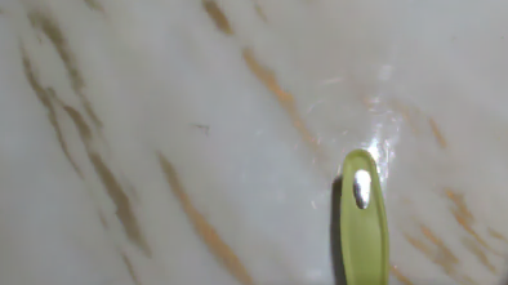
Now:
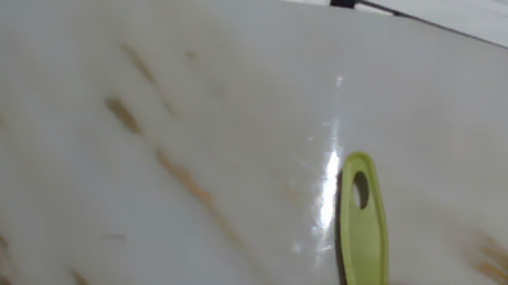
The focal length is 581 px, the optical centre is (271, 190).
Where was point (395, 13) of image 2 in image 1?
out of view
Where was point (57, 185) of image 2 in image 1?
[150, 75]
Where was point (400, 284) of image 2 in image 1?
[462, 193]
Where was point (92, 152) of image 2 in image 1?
[184, 48]
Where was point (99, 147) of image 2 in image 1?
[192, 44]
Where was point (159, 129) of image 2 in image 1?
[248, 31]
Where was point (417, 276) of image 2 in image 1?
[479, 187]
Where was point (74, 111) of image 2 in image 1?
[170, 9]
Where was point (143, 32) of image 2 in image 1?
out of view
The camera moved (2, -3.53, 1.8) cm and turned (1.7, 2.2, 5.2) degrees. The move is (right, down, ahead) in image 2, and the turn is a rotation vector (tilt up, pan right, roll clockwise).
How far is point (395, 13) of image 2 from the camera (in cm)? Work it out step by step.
Same point in image 1: out of view, so can't triangulate
Estimated depth ≈ 24.1 cm
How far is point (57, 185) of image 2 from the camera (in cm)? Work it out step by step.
Same point in image 1: (150, 75)
Lens distortion: small
With the camera's turn undone = (150, 75) rotated by (-1.7, -2.2, -5.2) degrees = (118, 104)
Parallax in y = 104 - 185 = -81 px
Pixels from centre = 104 - 190 = -86 px
Depth = (focal length × move down - pixels from centre × move ahead) / parallax = (581 × (-3.53) - (-86) × 1.8) / (-81) = (-2050.93 - (-154.8)) / (-81) = -1896.13 / (-81) = 23.4 cm
